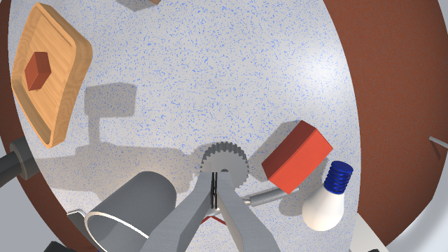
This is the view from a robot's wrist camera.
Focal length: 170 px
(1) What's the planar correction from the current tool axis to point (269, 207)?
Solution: The offset is 6 centimeters to the right and 7 centimeters down.
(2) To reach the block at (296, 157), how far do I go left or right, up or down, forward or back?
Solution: 6 centimeters to the right, 1 centimeter up and 1 centimeter forward in the hand's frame.
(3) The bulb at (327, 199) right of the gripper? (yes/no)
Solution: Yes.
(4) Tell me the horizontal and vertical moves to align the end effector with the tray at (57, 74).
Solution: Adjust 20 centimeters to the left and 9 centimeters up.
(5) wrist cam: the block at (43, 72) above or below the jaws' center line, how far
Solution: Estimate: 10 centimeters up.
